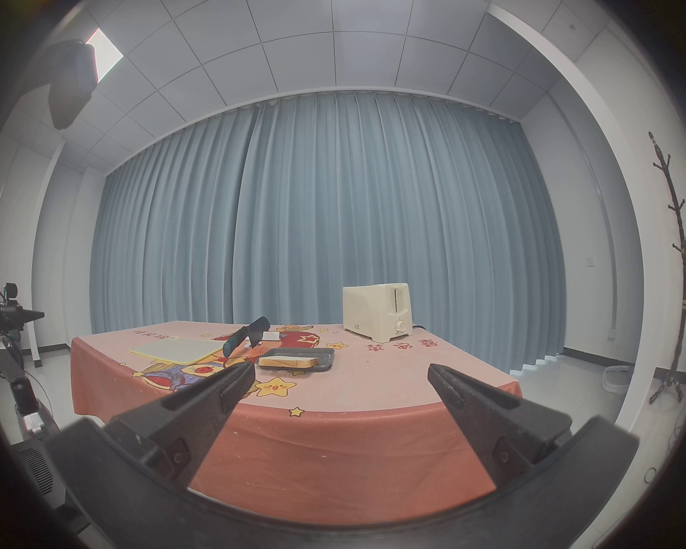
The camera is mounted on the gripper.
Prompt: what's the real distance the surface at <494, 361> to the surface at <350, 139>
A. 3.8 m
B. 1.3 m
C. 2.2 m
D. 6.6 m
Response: C. 2.2 m

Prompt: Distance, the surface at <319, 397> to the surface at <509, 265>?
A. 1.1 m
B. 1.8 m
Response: B. 1.8 m

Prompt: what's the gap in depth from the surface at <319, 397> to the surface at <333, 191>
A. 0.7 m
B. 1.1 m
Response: B. 1.1 m

